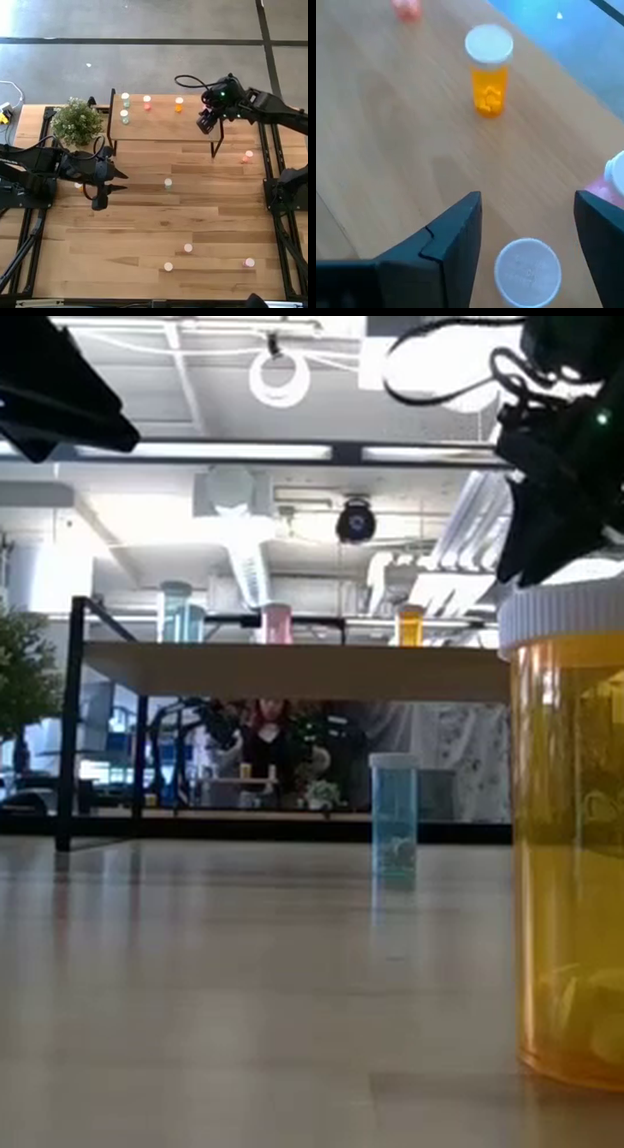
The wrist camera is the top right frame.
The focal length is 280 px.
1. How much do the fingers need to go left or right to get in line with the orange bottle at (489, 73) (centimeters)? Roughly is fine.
2 cm left
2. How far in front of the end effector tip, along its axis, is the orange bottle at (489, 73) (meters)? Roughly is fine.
0.06 m
